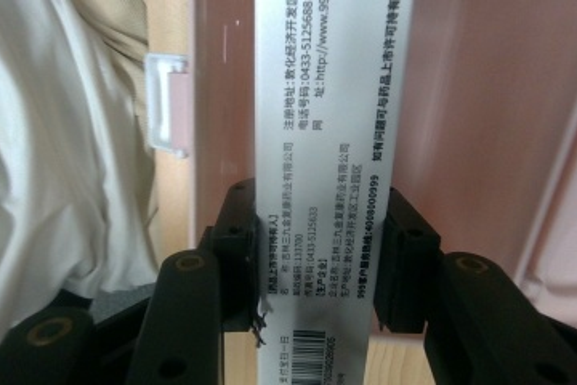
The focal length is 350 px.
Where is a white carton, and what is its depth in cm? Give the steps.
Position in the image: (324, 121)
Edge pixels: (255, 192), (388, 192)
Size in pixels = 388 - 255 = 133 px
True size: about 3.1 cm
Depth = focal length * true size / size in pixels = 350 * 3.1 / 133 = 8.2 cm
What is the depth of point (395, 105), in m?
0.074
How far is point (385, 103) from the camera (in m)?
0.074
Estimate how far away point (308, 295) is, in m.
0.090
